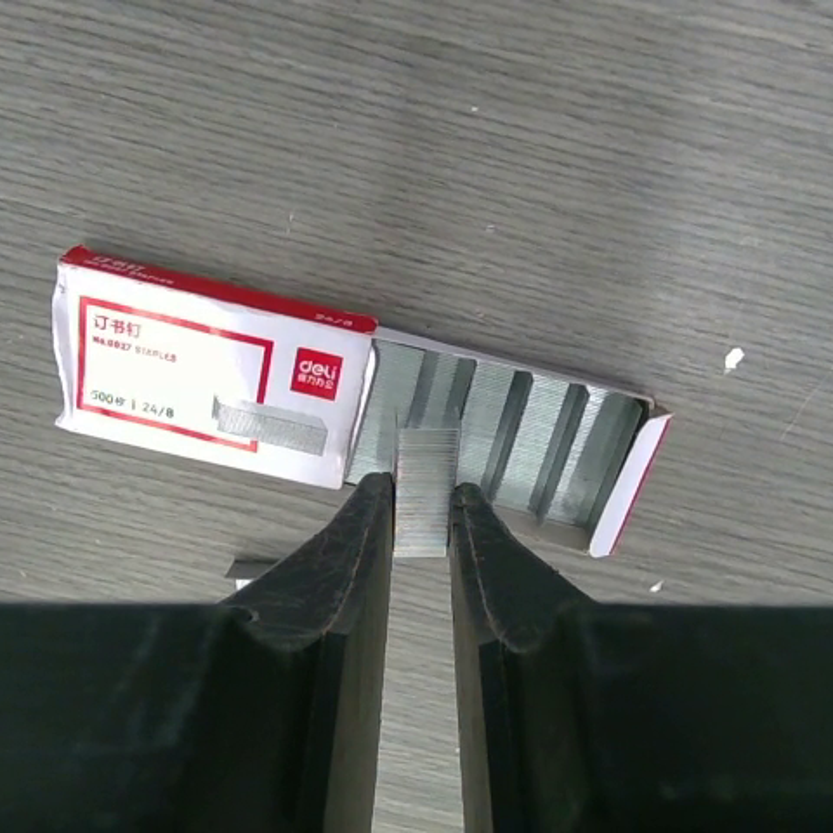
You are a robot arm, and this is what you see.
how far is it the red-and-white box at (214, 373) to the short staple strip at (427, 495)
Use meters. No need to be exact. approximately 0.05 m
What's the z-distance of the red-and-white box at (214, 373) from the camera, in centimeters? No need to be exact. approximately 15 cm
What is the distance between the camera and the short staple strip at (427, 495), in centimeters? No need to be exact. approximately 14 cm
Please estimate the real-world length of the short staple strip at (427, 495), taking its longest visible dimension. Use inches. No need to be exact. approximately 1 in
